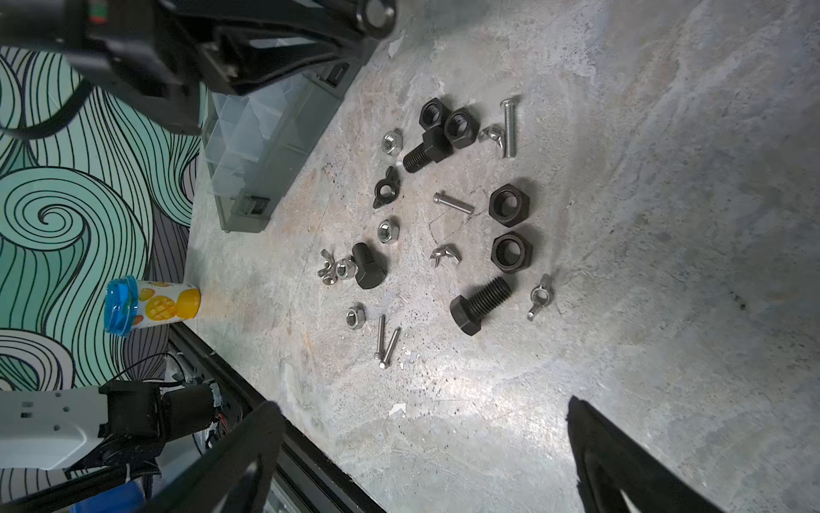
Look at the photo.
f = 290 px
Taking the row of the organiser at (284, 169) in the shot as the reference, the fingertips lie below it.
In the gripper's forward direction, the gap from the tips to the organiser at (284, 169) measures 30 centimetres.
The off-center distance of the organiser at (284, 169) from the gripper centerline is 17 centimetres to the left.
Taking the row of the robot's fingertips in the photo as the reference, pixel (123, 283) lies above it.
